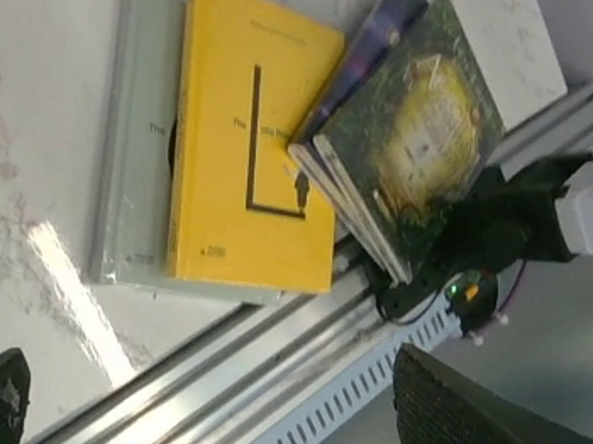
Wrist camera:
The photo places the spot at pixel column 353, row 438 at a depth of 573 millimeters.
The photo places the spot at pixel column 339, row 94 at a depth of 536 millimeters.
The spot at pixel column 339, row 94 and the spot at pixel column 288, row 222 sit about 110 millimeters from each other.
The spot at pixel column 271, row 265 lies at a distance from the spot at pixel column 497, row 249 of about 182 millimeters.
